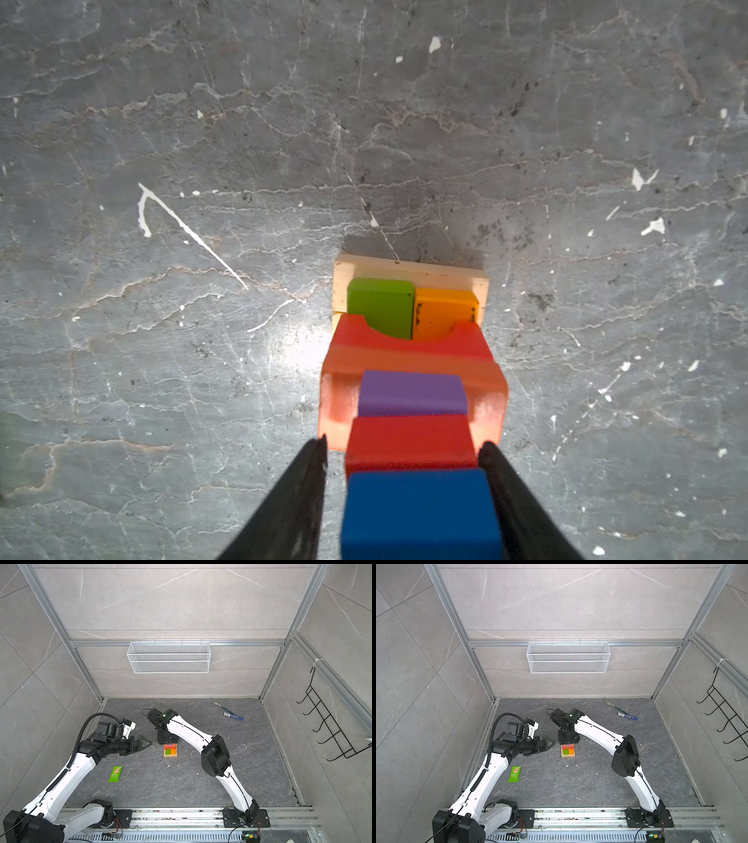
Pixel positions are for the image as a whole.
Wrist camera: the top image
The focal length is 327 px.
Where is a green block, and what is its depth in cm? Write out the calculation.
Pixel: (382, 303)
Endpoints: (346, 305), (412, 310)
Span in pixels = sqrt((412 - 346)^2 + (310 - 305)^2) = 66 px
Real span ≈ 2.9 cm
Depth = focal length * real span / span in pixels = 327 * 2.9 / 66 = 14.4 cm
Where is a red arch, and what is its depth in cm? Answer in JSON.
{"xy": [409, 350], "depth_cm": 11.6}
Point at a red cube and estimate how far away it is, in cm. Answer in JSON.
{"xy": [409, 439], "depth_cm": 7.9}
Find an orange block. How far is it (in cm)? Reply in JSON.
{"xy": [441, 307], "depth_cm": 14.4}
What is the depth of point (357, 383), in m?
0.101
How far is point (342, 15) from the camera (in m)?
0.141
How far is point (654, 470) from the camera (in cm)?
19.9
